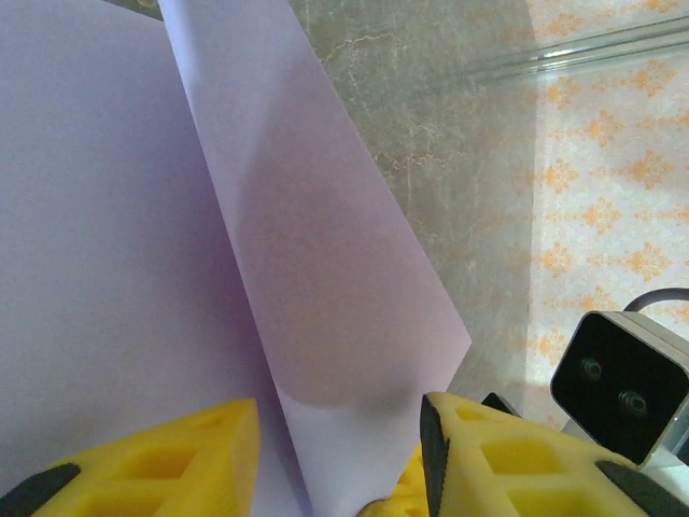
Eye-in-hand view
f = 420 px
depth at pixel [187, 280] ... 4in
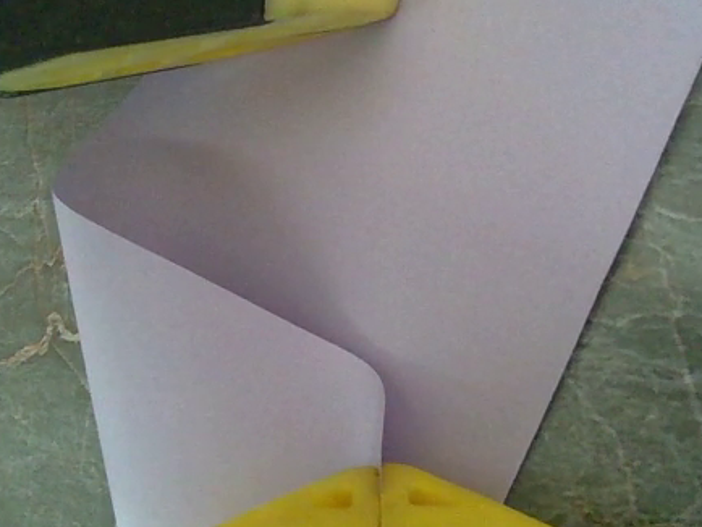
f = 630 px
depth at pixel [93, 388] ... 5in
